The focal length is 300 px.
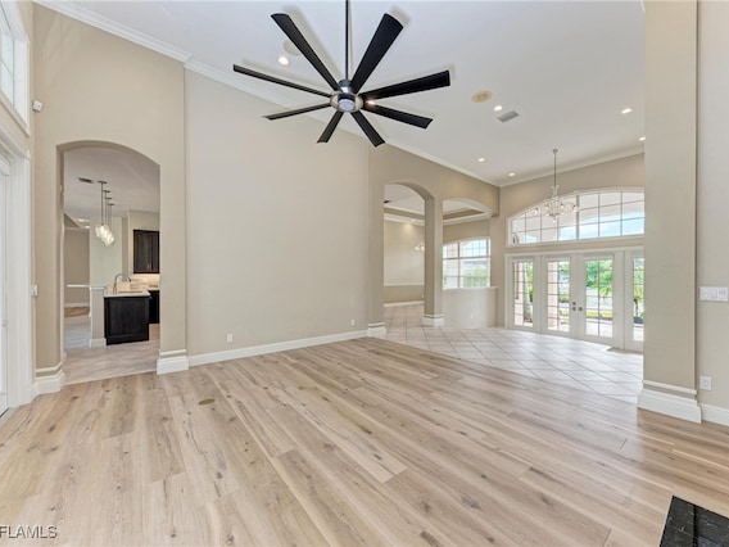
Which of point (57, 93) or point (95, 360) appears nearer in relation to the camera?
point (57, 93)

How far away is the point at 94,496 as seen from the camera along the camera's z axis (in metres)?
1.80

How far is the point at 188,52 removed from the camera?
13.0 feet

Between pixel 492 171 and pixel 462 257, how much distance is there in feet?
14.3

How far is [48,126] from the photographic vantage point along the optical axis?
335 centimetres

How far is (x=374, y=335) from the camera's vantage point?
5946 millimetres

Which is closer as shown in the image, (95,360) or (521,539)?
(521,539)

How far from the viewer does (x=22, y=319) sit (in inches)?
121

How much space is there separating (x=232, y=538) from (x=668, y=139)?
4.34m

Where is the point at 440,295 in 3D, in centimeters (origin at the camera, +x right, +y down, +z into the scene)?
(187, 54, 716)

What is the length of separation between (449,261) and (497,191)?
3.83 metres

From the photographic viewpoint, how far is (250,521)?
158cm

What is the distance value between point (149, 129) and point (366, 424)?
4.23 metres

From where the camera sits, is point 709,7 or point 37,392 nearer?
point 709,7

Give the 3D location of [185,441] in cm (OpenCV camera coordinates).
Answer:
(-135, 127, 237)

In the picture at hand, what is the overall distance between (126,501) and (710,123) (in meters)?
5.07

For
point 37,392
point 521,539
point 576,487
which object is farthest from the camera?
point 37,392

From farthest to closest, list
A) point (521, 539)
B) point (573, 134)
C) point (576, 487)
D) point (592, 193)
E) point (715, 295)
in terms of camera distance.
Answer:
point (592, 193), point (573, 134), point (715, 295), point (576, 487), point (521, 539)

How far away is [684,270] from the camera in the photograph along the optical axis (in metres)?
2.52

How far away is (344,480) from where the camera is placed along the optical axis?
1.88m

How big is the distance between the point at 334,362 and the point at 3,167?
12.6 feet

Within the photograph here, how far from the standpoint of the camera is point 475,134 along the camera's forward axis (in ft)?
18.6

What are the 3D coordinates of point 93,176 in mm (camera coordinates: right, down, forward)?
(-5593, -2015, 6563)
